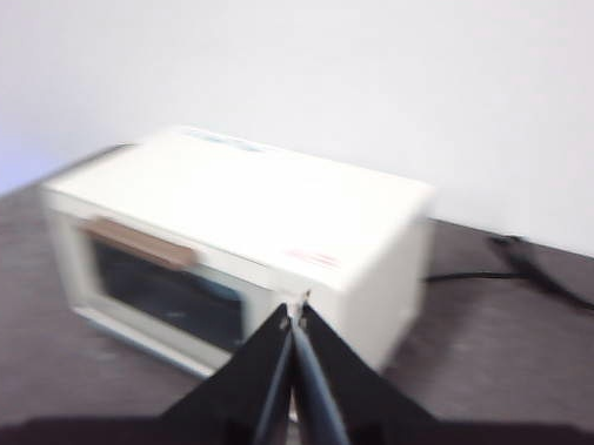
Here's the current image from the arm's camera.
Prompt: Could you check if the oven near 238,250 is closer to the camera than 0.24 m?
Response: No

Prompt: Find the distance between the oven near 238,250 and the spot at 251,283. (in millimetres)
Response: 33 mm

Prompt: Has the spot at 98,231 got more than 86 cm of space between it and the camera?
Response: No

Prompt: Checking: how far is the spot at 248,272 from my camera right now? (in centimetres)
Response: 45.1 cm

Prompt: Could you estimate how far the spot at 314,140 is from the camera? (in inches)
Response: 35.0 in

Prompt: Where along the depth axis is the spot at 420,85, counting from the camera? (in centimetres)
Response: 76.9 cm

